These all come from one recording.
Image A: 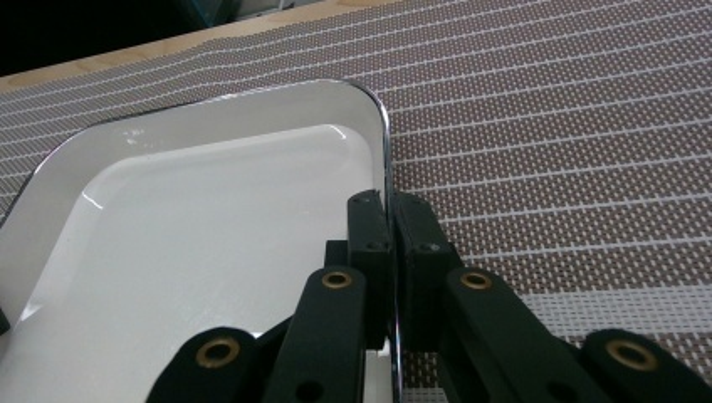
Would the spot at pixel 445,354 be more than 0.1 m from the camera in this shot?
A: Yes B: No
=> B
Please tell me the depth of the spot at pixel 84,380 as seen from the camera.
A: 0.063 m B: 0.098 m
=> B
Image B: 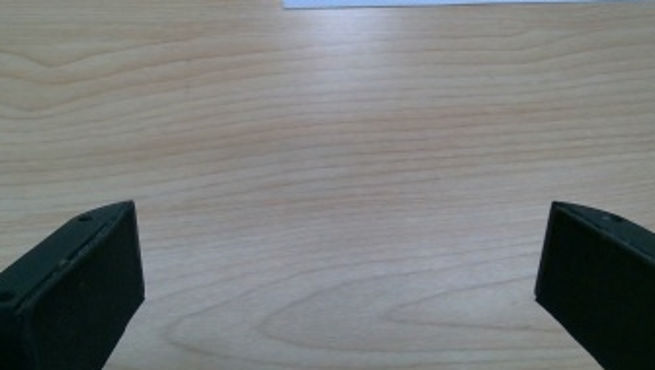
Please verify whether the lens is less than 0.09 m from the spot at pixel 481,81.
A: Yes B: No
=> B
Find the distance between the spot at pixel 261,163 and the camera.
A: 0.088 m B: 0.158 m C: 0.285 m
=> B
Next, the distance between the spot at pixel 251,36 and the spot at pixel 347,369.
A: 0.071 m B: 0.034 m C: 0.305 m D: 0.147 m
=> D
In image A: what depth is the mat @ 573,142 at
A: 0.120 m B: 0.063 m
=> A
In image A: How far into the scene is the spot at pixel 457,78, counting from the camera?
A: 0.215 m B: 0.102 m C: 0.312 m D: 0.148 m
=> D
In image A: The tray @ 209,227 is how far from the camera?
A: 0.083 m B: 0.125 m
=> B
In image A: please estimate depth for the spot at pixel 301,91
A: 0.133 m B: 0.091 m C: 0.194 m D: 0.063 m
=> A
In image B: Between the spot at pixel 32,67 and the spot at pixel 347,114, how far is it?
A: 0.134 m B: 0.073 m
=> A
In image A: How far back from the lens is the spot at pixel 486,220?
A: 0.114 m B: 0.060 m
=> A
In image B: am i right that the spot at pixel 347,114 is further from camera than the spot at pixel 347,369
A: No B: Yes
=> B
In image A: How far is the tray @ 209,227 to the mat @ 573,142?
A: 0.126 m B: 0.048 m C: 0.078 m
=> A
